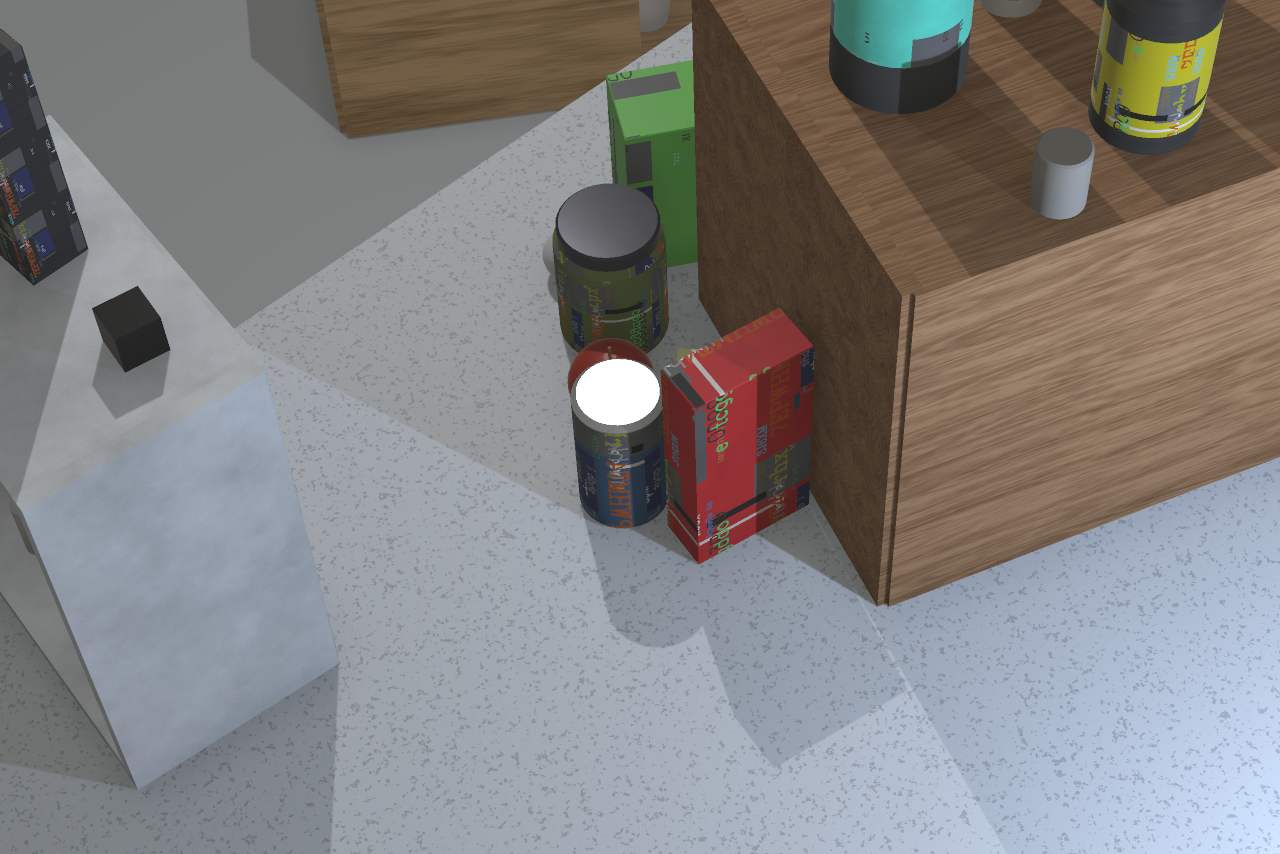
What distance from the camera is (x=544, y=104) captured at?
3.047 m

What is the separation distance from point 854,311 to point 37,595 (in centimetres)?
62.4

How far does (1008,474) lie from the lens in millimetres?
1614

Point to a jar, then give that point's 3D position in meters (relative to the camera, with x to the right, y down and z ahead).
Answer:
[611,267], at (-0.021, -0.116, 1.736)

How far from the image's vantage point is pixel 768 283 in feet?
5.474

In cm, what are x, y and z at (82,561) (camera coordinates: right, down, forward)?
(-33.0, 8.0, 142.1)

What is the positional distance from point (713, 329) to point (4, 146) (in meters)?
0.635

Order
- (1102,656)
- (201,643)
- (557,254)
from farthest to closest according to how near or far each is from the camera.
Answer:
(557,254)
(1102,656)
(201,643)

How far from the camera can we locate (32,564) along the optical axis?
5.629 feet

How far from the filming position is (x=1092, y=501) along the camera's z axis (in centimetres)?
168.8

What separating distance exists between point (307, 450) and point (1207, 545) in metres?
0.660

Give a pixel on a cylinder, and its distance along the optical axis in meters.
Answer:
[1061,172], 1.415 meters

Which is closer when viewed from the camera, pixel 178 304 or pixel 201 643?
pixel 178 304

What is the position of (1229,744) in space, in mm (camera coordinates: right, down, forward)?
(396, 213, 1609)

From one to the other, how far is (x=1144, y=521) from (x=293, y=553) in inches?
24.03

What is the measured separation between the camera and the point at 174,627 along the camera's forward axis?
1.522 m

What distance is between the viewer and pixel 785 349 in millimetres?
1593

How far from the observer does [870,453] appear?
1.579 m

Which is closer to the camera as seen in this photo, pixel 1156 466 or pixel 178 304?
pixel 178 304
